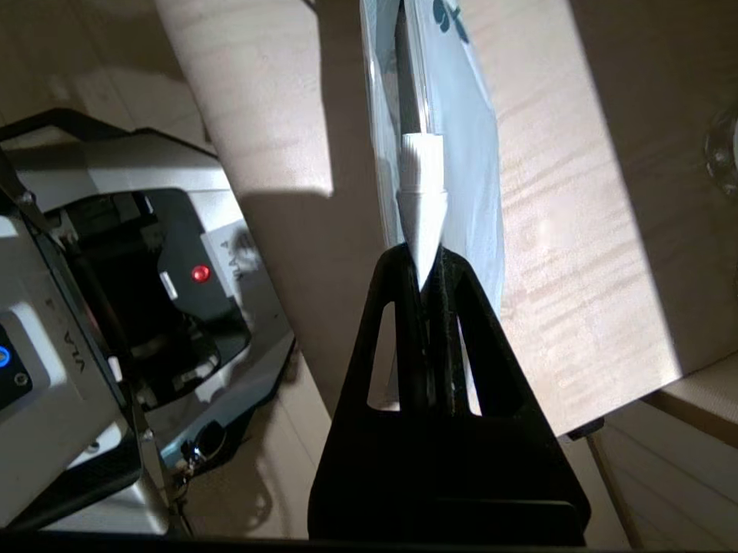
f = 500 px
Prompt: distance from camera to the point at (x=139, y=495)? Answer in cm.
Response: 40.0

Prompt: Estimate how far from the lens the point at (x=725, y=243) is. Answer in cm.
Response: 30.2

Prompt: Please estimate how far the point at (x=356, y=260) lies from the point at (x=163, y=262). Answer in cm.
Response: 57.1

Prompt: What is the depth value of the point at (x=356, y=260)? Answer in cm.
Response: 27.2

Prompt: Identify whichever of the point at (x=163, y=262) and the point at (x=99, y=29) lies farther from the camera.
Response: point at (x=99, y=29)

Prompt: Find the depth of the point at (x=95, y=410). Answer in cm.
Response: 37.7

